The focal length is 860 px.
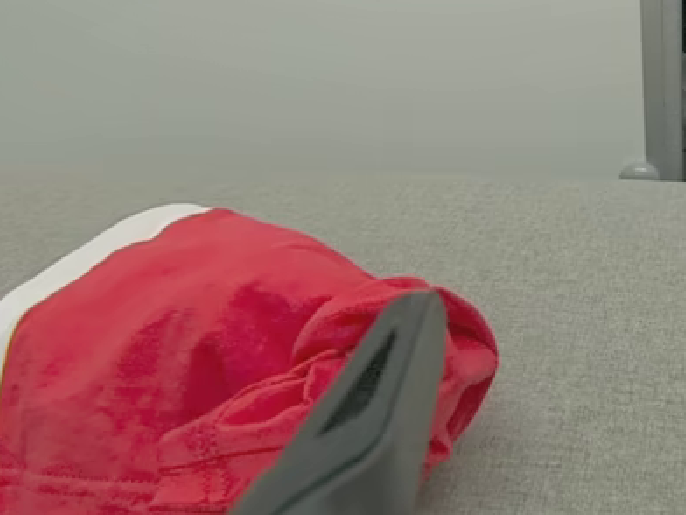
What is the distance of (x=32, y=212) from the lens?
1.873ft

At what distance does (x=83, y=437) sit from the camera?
0.29m

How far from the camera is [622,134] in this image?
760 millimetres

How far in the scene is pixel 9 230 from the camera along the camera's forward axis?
55.5 cm

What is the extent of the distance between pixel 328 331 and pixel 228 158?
0.71 meters

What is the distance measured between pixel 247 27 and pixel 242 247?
0.58 meters

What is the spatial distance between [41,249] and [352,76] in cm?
39.9

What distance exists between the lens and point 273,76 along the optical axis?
2.875ft

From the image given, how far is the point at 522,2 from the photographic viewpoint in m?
0.73

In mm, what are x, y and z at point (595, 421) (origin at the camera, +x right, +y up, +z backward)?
(89, -60, -304)

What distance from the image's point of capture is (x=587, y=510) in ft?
0.89

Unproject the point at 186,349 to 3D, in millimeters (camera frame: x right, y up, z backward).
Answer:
(-44, -27, -284)

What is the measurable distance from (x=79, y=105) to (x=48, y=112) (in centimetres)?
4.1

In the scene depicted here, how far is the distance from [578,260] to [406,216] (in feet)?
0.36

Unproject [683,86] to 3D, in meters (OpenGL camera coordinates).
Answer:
(0.295, 0.153, -0.723)

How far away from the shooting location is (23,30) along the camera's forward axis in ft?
3.16

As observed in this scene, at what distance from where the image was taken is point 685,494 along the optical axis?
0.27 metres
